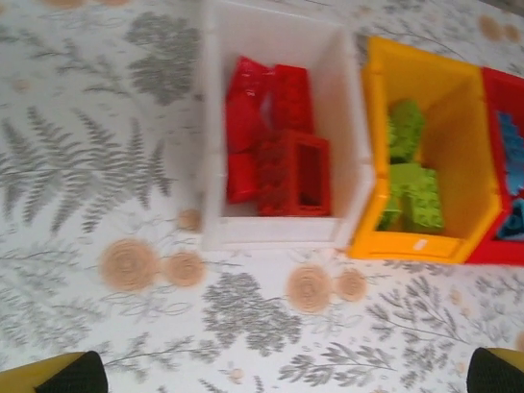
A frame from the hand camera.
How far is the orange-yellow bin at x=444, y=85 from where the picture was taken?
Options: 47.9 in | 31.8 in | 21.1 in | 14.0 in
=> 14.0 in
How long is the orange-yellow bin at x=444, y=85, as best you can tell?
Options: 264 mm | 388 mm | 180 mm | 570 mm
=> 180 mm
